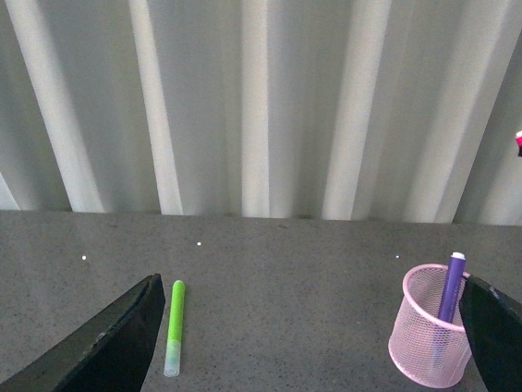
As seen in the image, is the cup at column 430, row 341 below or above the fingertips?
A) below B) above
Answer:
A)
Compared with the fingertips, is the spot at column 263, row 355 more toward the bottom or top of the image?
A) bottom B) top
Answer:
A)
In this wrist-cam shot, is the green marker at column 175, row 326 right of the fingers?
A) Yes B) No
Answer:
B)
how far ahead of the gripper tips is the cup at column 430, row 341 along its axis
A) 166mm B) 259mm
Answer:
A)
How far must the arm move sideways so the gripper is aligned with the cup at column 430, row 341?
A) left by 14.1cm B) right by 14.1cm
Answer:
B)
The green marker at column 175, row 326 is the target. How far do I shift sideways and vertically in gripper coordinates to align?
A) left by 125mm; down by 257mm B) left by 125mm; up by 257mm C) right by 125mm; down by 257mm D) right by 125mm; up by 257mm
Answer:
A)
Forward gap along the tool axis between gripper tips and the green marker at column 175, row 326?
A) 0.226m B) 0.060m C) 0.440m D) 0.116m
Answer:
A)
